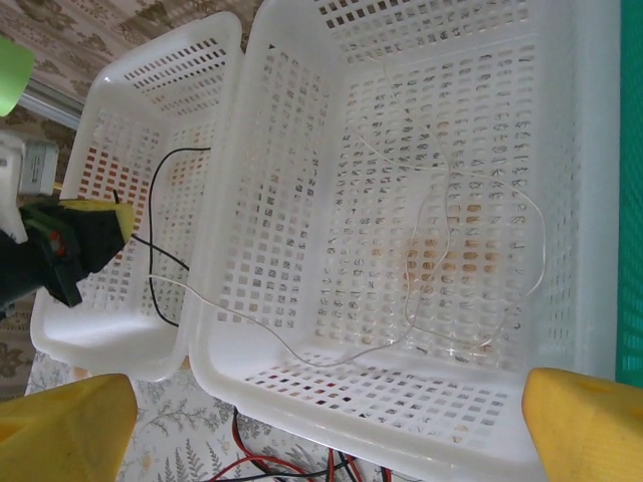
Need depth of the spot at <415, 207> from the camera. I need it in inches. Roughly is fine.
13 inches
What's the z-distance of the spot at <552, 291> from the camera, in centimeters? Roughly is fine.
24 centimeters
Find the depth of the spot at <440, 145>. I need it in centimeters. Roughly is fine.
33 centimeters
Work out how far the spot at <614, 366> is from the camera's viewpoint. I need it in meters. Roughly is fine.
0.16 meters
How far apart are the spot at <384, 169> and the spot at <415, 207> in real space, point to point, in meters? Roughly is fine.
0.05 meters
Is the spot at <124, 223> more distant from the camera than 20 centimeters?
yes
